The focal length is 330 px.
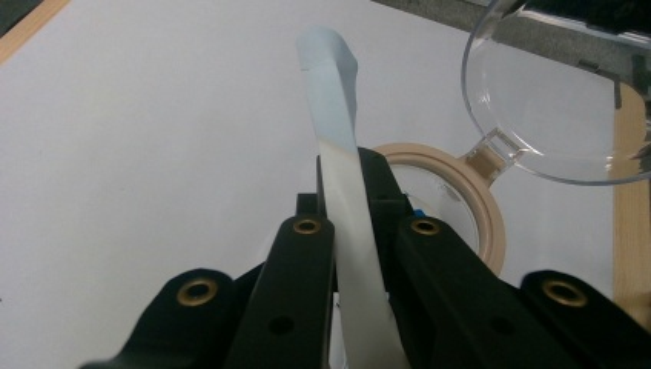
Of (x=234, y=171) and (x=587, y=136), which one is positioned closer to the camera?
(x=587, y=136)

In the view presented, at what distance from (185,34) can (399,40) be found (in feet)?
0.66

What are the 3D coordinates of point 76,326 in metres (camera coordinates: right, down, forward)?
(-0.151, 0.087, 0.200)

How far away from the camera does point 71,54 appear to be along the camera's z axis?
0.28 meters

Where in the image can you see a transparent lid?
[553, 99]

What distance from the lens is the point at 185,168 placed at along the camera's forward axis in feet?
0.81

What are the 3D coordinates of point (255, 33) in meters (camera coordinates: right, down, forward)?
(-0.063, -0.140, 0.307)

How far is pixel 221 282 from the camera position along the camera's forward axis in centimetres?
6.4

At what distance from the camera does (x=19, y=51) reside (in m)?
0.28

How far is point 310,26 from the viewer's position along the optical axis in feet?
1.04

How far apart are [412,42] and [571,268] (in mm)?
232

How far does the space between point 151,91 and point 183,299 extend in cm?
26.2

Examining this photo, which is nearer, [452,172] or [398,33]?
[452,172]

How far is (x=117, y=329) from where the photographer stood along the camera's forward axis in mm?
201

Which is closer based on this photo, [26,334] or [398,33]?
[26,334]

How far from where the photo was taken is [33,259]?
215 mm

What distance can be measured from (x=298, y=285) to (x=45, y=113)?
0.30 meters

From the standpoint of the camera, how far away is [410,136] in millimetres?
273
